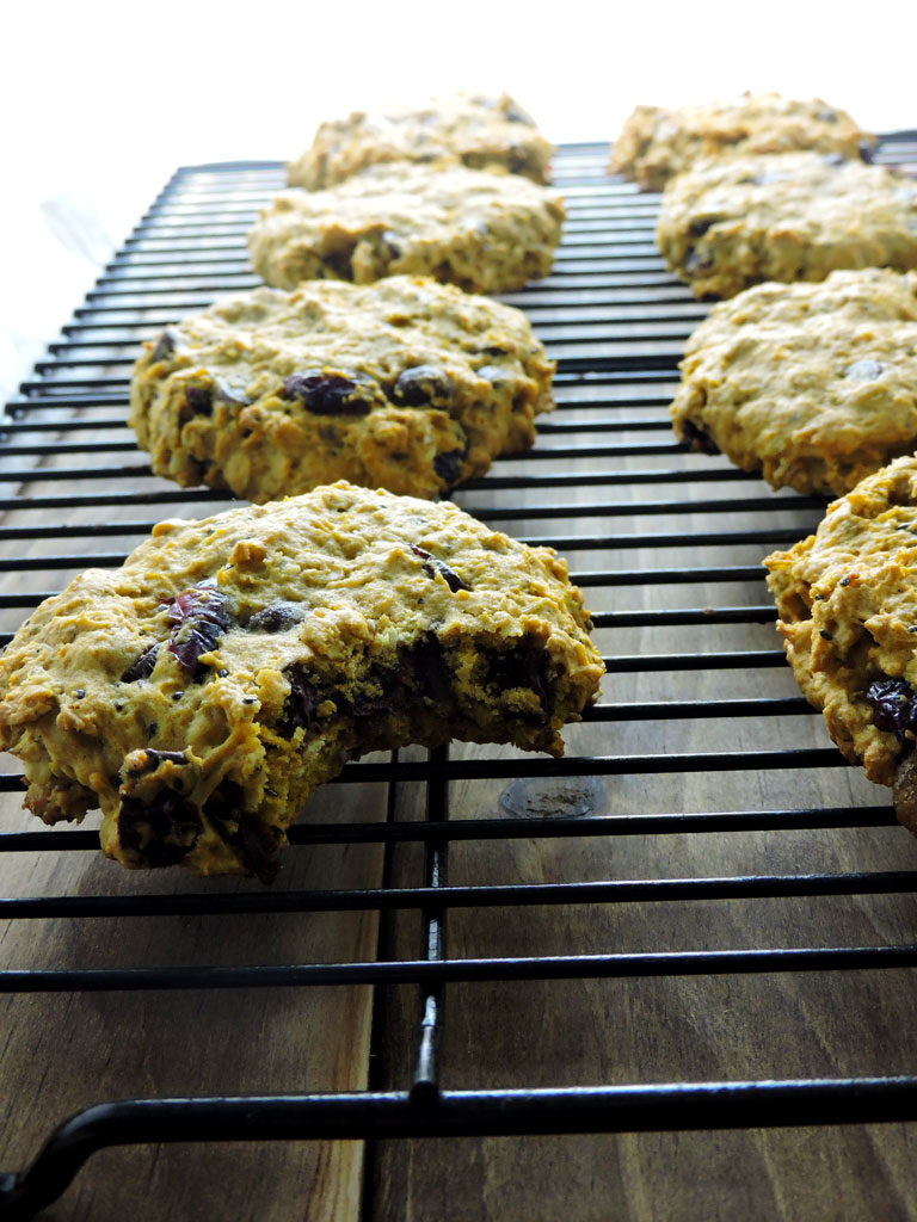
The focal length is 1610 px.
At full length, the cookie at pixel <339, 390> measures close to 7 centimetres.
